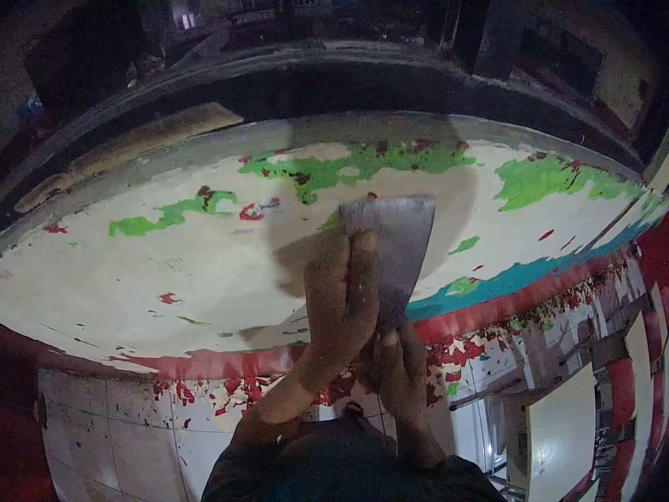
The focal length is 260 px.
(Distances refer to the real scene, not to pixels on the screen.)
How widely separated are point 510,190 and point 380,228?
14.1 cm

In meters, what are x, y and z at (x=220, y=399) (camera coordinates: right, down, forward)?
(-0.593, 0.788, 1.108)

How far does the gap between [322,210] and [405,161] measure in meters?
0.066

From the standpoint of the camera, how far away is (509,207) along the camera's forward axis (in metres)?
0.225

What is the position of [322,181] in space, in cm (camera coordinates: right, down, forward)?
(-0.7, -4.4, 15.7)

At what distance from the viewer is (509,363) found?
126.4 cm

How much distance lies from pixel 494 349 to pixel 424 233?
1597 mm

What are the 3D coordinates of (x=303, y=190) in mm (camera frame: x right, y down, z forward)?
(-19, -39, 160)

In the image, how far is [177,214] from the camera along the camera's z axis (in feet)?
0.479

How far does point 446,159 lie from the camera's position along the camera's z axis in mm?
156

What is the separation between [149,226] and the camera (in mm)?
148

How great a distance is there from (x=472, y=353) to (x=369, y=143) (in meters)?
1.569

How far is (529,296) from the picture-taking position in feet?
4.690

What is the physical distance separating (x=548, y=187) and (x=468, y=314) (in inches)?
55.29

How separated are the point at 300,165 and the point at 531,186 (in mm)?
227

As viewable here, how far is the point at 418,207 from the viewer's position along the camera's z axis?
0.184m

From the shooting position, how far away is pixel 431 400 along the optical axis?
118.2 centimetres

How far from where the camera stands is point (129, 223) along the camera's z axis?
0.138 meters
